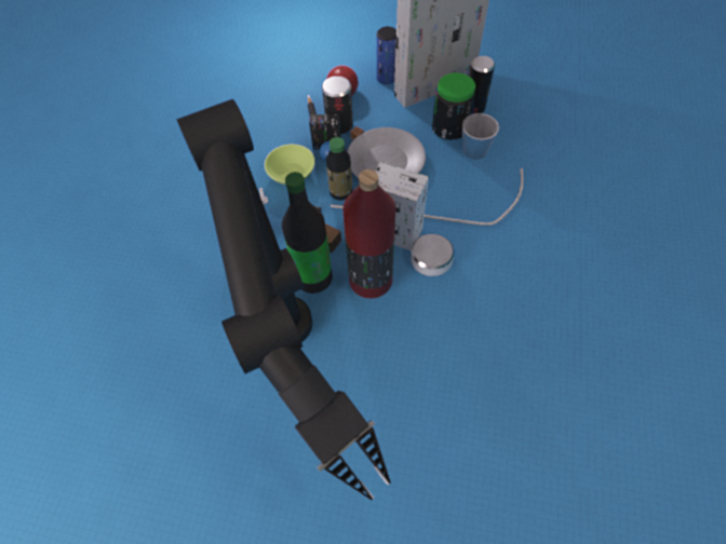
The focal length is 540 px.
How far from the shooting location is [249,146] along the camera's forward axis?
73.3cm

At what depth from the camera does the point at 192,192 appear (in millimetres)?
1221

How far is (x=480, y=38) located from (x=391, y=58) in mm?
212

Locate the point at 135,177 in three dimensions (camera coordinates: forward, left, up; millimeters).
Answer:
(1248, 529, 220)

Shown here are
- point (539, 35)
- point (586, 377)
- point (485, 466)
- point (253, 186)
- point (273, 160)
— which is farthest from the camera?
point (539, 35)

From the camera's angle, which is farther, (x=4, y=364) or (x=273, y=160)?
(x=273, y=160)

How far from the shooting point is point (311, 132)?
123.2cm

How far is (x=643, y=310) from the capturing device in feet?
3.430

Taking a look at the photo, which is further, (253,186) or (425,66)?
(425,66)

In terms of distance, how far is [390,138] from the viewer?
4.190 ft

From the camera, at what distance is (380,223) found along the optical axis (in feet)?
2.854

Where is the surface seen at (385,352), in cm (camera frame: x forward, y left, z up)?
(101.2, -4.0, -15.0)

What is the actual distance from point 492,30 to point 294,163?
2.276ft

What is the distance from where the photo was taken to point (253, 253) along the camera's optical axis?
2.251ft

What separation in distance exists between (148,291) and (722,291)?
1126 millimetres

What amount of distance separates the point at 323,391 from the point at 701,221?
92.4cm

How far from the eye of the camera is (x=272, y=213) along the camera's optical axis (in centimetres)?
118.6

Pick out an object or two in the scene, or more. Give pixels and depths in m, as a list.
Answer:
- can (338, 100): 1.210 m
- bottle (370, 236): 0.887 m
- box (323, 128): 1.223 m
